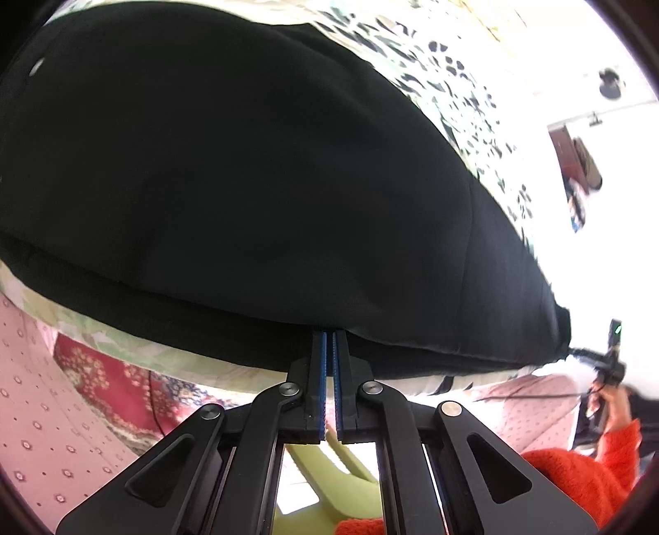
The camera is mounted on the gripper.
Query: At what distance from the camera does the black fabric pants at pixel (231, 173) appear in cm? Just the number.
Result: 11.8
Query: What's the range from the camera to the leaf-printed bedsheet at pixel (453, 74) in cm? Just the number.
Result: 31.6
Query: which one closer to camera, point (297, 172) or point (510, 117)?
Result: point (297, 172)
Query: How far is point (449, 132) from me, looking through this camera in cm? Just the number.
Result: 25.8
Query: How far apart, point to point, are the black fabric pants at pixel (231, 173) and the leaf-printed bedsheet at pixel (453, 74) in cm? Just the number.
Result: 46.4
Query: How far away does point (344, 227) sit from the point where this was shot in cm? Just the number.
Result: 14.6
